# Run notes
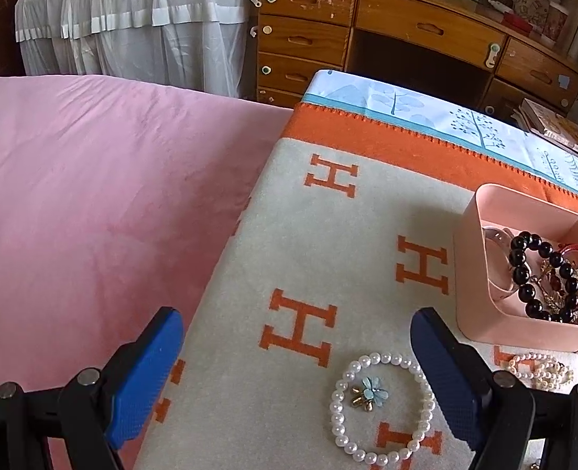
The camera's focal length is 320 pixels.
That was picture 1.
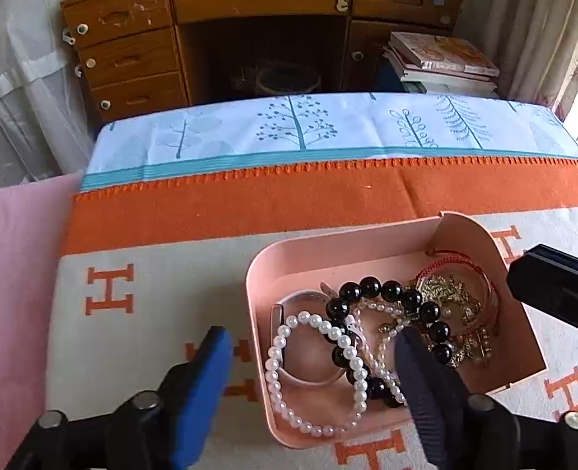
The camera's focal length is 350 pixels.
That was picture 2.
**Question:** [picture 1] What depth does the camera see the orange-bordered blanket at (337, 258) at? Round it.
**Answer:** About 0.24 metres

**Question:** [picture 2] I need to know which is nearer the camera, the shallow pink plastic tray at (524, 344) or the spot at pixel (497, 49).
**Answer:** The shallow pink plastic tray at (524, 344)

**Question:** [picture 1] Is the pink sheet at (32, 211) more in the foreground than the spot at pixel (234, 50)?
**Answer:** Yes

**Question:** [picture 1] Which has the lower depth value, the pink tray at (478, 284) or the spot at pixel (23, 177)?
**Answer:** The pink tray at (478, 284)

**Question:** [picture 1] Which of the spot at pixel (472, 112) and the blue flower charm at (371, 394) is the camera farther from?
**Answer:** The spot at pixel (472, 112)

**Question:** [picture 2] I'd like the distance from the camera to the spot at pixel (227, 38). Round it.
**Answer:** About 1.15 metres

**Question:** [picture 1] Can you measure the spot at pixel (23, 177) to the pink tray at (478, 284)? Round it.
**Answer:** About 0.69 metres

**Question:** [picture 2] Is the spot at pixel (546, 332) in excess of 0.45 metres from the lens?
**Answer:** No

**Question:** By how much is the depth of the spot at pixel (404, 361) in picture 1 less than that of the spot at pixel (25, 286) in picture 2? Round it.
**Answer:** 0.19 metres

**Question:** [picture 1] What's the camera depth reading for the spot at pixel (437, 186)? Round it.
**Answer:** About 0.30 metres

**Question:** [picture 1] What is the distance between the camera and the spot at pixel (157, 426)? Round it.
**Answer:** About 0.16 metres

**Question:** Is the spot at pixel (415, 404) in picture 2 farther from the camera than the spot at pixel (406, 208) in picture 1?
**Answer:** No

